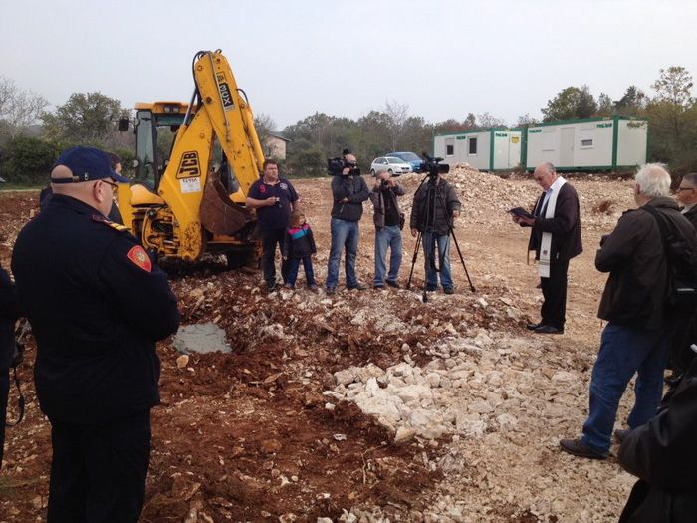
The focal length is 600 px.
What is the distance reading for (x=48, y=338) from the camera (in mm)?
2561

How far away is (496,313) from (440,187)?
1934 mm

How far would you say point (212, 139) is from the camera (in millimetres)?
8664

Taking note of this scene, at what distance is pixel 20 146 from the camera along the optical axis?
79.7ft

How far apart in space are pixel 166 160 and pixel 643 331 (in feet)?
26.5

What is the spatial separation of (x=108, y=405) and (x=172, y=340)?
4.60 meters

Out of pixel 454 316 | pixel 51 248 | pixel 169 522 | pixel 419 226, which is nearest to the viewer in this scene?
pixel 51 248

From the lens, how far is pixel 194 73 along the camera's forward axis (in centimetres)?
857

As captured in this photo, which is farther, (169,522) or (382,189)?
(382,189)

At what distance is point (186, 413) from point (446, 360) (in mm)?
2427

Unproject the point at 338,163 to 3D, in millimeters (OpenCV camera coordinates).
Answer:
(-140, -1307, 8094)

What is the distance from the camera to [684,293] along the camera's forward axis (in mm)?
3844

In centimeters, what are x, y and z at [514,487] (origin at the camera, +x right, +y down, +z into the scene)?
(106, 145, 387)

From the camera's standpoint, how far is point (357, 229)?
326 inches

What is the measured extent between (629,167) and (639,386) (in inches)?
904

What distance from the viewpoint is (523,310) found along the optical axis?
7676 mm

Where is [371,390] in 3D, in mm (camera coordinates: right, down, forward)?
(202, 1109, 5219)

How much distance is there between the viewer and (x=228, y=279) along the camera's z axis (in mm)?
9008

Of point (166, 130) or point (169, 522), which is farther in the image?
point (166, 130)

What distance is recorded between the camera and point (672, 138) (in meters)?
24.4

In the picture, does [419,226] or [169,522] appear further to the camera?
[419,226]

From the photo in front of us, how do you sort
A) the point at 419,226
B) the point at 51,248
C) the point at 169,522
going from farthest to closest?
the point at 419,226 → the point at 169,522 → the point at 51,248

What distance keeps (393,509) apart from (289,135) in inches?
2436
